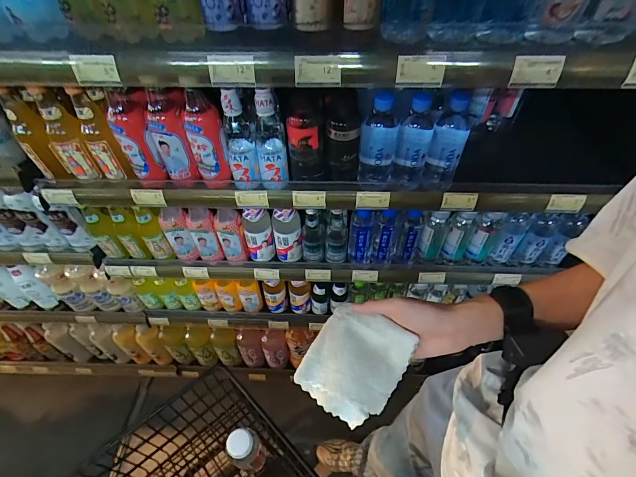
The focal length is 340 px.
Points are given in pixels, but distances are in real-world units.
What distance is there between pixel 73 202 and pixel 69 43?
0.32 m

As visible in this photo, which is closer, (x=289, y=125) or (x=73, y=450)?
(x=289, y=125)

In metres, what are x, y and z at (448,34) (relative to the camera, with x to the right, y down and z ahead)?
(0.182, -0.283, 0.468)

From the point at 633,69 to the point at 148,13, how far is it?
26.27 inches

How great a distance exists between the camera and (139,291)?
1029mm

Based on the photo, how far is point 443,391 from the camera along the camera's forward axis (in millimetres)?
596

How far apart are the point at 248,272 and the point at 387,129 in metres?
0.50

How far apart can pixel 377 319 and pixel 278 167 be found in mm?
347

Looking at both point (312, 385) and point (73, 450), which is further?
point (73, 450)

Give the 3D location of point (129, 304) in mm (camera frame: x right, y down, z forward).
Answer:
(-616, 217, 1105)

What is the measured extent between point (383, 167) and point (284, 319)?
0.62 m

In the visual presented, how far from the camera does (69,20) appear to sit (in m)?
0.49

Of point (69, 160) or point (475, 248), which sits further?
point (475, 248)

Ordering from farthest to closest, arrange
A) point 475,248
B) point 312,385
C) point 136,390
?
point 136,390, point 475,248, point 312,385

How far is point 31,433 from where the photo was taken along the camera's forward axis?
1288 mm

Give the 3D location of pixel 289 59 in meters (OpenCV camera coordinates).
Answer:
(-0.041, -0.254, 0.478)

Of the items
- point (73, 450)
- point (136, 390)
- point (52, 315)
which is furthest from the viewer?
point (136, 390)

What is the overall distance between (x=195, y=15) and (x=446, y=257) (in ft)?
2.32

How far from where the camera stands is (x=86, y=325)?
1.17 m

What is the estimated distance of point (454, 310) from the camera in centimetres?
39.6

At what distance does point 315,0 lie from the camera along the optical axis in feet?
1.40

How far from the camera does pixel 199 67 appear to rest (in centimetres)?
49.8

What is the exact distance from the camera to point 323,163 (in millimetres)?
637
